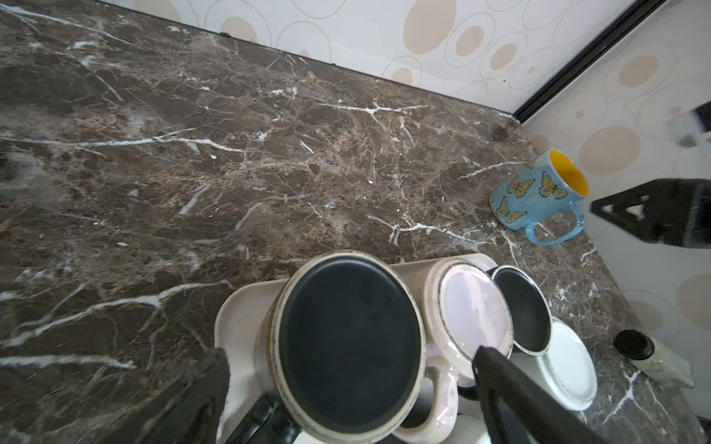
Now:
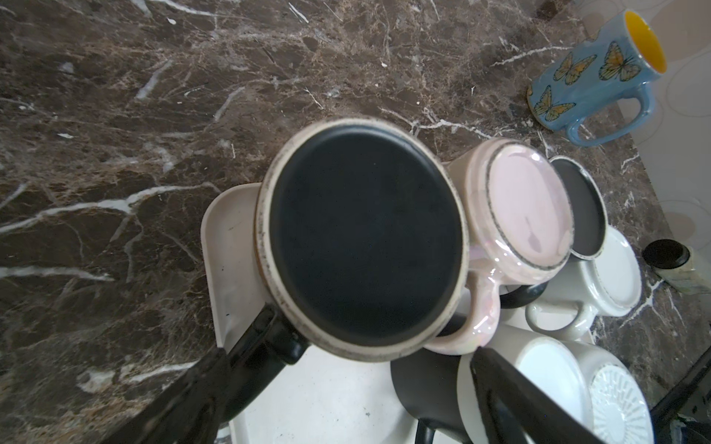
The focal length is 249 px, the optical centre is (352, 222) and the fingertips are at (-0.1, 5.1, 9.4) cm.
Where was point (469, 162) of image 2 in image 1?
[426, 277]
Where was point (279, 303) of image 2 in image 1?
[281, 395]
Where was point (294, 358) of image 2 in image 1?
[287, 443]
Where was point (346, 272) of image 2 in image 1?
[331, 370]
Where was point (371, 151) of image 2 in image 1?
[353, 275]
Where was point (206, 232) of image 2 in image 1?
[219, 325]
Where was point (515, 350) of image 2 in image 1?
[472, 441]
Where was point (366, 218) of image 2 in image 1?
[347, 326]
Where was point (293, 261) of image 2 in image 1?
[294, 363]
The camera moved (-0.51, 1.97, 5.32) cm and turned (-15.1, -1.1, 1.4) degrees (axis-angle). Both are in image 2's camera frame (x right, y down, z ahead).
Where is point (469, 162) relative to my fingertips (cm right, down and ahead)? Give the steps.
Same point in image 1: (426, 277)
Lens distortion: small, but non-square pixels can throw off triangulation
Estimated depth ≈ 14.2 cm
Right of the camera ≈ 6.7 cm
Down from the camera ≈ -3.2 cm
Offset = (right, down, depth) − fingertips = (6.7, -3.2, 14.2) − (-0.1, 5.1, 9.4) = (6.8, -8.3, 4.8) cm
Between the fingers? no
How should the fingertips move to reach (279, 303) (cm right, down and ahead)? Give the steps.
Same point in image 1: (281, 395)
Lens distortion: small, but non-square pixels can throw off triangulation
Estimated depth ≈ 8.7 cm
Right of the camera ≈ -2.5 cm
Down from the camera ≈ 2.6 cm
Offset = (right, down, depth) − fingertips = (-2.5, 2.6, 8.7) − (-0.1, 5.1, 9.4) = (-2.4, -2.5, -0.7) cm
Between the fingers? no
